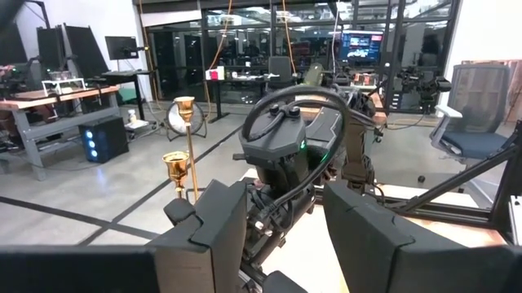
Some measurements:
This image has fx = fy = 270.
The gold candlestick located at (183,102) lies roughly 36 centimetres from the fingertips.
